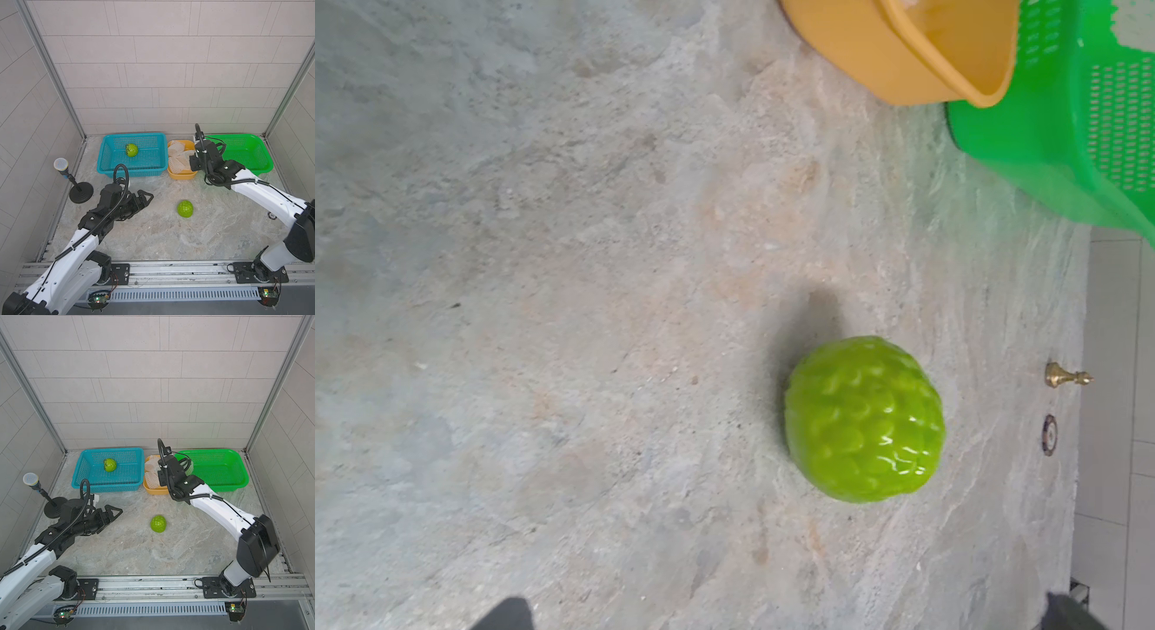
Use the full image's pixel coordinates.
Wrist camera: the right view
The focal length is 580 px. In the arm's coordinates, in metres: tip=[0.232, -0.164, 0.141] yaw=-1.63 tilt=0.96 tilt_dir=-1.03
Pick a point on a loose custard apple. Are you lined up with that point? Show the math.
Loose custard apple: pixel (863, 420)
Going straight down, the gripper lands at: (470, 465)
Gap right in the image ≈ 0.136 m
Gap up in the image ≈ -0.002 m
Image right, in the arm's axes = (cos(yaw), sin(yaw)) = (cos(-1.63), sin(-1.63)) = (-0.059, -0.998)
Image up, in the arm's axes = (-sin(yaw), cos(yaw)) = (0.998, -0.059)
Move = gap right · image right + gap up · image up = 0.136 · (-0.059, -0.998) + (-0.002) · (0.998, -0.059) = (-0.010, -0.136) m
Goal = tip + move = (0.232, -0.164) + (-0.010, -0.136) = (0.222, -0.300) m
Distance to move = √((-0.010)² + (-0.136)²) = 0.136 m
Lined up (within 0.02 m)? 0.136 ≥ 0.02, so no
